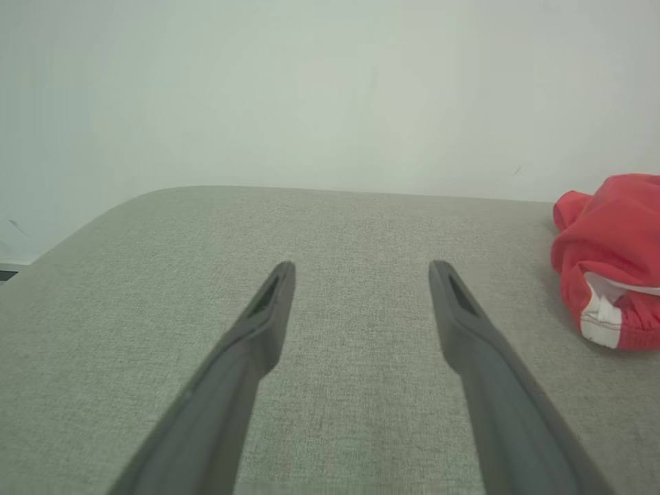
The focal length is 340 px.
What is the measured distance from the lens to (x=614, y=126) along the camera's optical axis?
20.07 inches

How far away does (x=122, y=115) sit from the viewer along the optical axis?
1.999 ft

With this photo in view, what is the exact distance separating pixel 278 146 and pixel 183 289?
39.0cm

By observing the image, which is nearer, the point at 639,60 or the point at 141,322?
the point at 141,322

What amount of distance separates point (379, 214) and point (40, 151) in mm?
686

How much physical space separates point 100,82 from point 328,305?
0.61 m

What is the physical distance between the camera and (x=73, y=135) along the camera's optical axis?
63.7cm

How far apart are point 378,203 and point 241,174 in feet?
1.06

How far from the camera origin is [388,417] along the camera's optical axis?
0.18m

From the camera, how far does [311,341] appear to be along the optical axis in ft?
0.73

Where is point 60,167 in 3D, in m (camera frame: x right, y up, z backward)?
(-0.520, 0.155, -0.670)

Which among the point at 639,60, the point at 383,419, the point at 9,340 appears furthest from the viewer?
the point at 639,60

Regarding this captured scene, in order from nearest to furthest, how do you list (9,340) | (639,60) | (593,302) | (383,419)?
1. (383,419)
2. (593,302)
3. (9,340)
4. (639,60)

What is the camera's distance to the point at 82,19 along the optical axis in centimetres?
54.5

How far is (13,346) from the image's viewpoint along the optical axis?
0.23m

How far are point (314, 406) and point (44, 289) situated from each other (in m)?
0.26

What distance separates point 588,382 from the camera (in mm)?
185

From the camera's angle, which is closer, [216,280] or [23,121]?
[216,280]

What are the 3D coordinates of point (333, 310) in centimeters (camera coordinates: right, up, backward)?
(0.3, -4.7, -24.4)

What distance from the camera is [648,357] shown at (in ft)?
0.64

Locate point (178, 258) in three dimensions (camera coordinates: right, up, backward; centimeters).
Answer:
(-13.7, -1.0, -31.0)

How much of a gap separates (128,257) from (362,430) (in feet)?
0.87

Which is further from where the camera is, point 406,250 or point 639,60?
point 639,60
